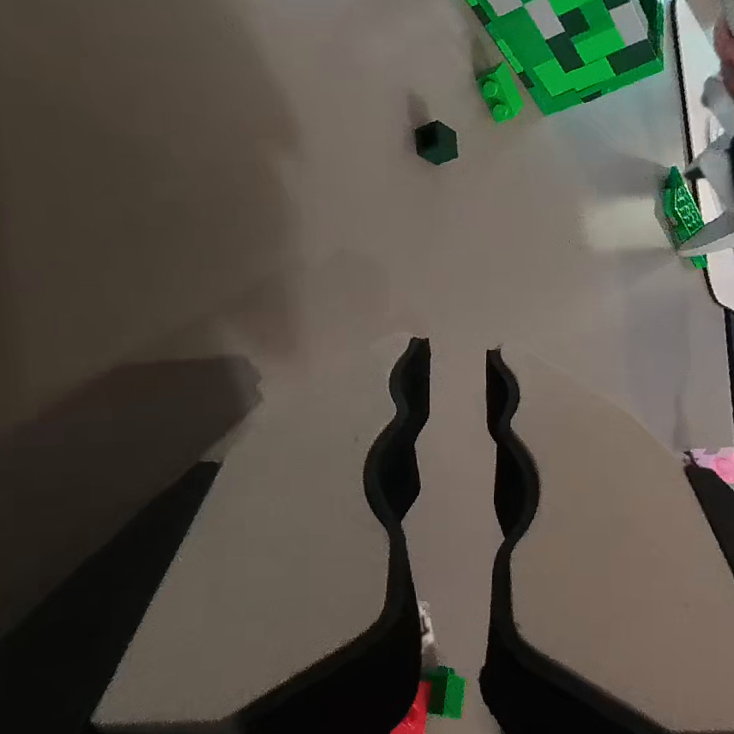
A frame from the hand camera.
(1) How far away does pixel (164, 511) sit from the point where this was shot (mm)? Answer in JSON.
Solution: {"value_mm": 89}
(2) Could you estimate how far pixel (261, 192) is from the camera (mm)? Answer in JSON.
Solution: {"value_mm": 155}
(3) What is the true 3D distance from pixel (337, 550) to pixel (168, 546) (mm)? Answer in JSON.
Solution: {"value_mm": 20}
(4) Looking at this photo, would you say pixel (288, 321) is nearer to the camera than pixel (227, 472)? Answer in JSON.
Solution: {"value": false}
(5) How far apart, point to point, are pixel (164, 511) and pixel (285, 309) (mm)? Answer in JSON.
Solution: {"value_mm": 73}
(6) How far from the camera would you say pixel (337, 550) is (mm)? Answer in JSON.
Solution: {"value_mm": 81}
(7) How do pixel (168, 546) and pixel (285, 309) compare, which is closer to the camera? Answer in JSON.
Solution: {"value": "pixel (168, 546)"}
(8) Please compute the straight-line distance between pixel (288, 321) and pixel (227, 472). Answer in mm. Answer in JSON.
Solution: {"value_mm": 65}
